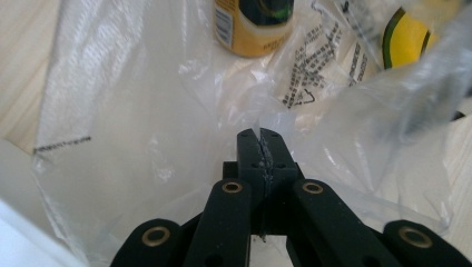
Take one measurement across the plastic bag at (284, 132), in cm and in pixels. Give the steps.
True size ≈ 30.3 cm
Endpoints: (38, 132), (444, 132)
Size in pixels = 444 − 38 = 406 px
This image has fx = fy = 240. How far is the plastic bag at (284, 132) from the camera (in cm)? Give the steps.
Depth = focal length × true size / size in pixels = 240 × 30.3 / 406 = 17.9 cm
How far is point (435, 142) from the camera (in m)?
0.171
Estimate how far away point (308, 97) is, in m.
0.176
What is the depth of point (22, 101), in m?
0.191
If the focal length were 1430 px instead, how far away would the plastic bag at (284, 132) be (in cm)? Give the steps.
Depth = focal length × true size / size in pixels = 1430 × 30.3 / 406 = 106.7 cm
